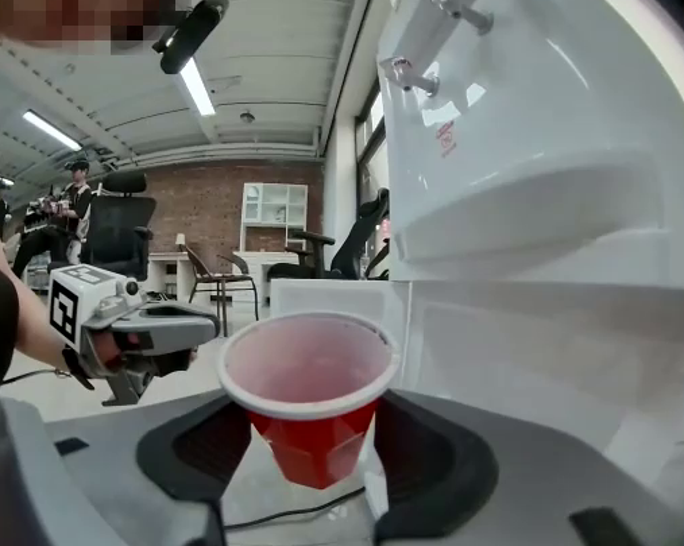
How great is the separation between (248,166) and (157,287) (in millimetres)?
2537

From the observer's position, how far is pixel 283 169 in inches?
126.02

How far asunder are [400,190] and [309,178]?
11.260 feet

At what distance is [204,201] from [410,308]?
12.443 feet

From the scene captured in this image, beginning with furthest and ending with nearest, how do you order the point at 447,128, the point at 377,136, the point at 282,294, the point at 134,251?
the point at 377,136
the point at 134,251
the point at 282,294
the point at 447,128

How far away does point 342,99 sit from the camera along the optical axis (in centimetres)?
205.4

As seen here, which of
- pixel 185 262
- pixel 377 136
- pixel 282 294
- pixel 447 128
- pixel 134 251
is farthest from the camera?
pixel 185 262

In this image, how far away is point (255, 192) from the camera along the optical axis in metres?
2.898

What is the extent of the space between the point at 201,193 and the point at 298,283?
3675 millimetres

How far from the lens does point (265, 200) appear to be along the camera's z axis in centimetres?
295.2

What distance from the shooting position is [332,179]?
2.580 meters

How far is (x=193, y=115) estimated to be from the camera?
2133mm

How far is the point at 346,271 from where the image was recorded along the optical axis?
124.7 centimetres

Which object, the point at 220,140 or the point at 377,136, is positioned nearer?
the point at 377,136

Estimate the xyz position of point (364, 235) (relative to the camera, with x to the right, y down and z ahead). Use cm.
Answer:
(14.8, -24.1, 129.8)

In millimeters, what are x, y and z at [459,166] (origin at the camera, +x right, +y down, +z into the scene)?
(116, -104, 177)

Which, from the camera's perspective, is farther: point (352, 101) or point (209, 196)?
point (209, 196)

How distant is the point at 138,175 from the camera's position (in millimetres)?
998

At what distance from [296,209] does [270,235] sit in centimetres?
58.9

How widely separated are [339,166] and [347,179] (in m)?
0.200

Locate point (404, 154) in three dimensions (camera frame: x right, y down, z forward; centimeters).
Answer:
(8.6, -16.0, 25.5)

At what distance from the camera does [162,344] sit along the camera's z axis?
0.139 metres
